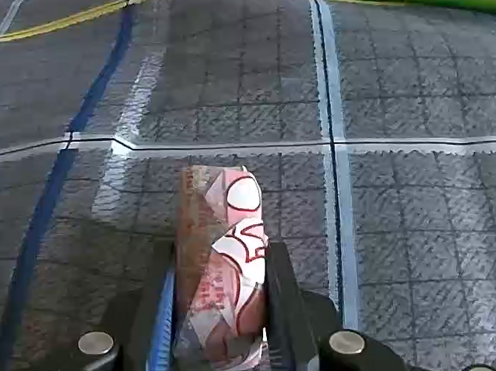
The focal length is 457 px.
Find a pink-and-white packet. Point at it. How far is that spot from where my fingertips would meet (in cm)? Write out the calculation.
Where the fingertips would meet: pixel (224, 266), depth ≈ 12.9 cm
Pink-and-white packet: pixel (222, 267), depth ≈ 10.2 cm
Forward = object depth − fingertip depth = 10.2 − 12.9 = -2.7 cm
Right of the fingertips ≈ -0.1 cm
Down from the fingertips ≈ -0.7 cm
Straight-line distance = √(forward² + right² + down²) = √((-2.7)² + (-0.1)² + (-0.7)²) = 2.8 cm
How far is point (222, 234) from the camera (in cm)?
10.7
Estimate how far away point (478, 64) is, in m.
0.16
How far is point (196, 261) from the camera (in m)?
0.10
